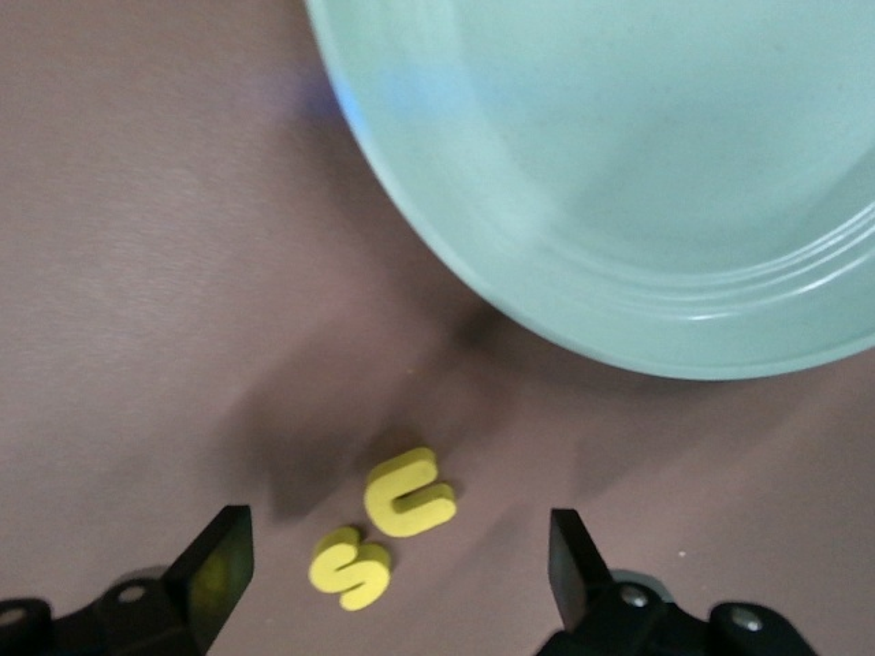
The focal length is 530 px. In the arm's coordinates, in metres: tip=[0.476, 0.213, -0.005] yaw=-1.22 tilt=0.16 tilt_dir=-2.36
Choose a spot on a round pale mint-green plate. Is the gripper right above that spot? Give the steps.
Round pale mint-green plate: at (643, 174)
Where the gripper would land: (405, 522)
Offset right in the picture ≈ 0.066 m
Offset up in the picture ≈ 0.104 m
Picture right, in the arm's axes = (cos(yaw), sin(yaw)) = (cos(-1.22), sin(-1.22)) = (0.344, -0.939)
Picture up, in the arm's axes = (-sin(yaw), cos(yaw)) = (0.939, 0.344)
Move = offset right × picture right + offset up × picture up = 0.066 × (0.344, -0.939) + 0.104 × (0.939, 0.344) = (0.120, -0.026) m
New position = tip + move = (0.476, 0.213) + (0.120, -0.026) = (0.596, 0.187) m
Length of the move = √(0.120² + (-0.026)²) = 0.123 m
Lined up (within 0.02 m)? 0.123 ≥ 0.02, so no
